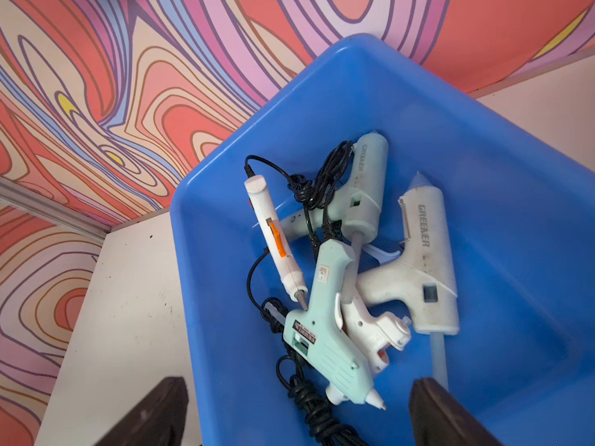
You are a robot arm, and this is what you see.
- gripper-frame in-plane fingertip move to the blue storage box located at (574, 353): right 0.220 m, down 0.087 m
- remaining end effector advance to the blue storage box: 0.097 m
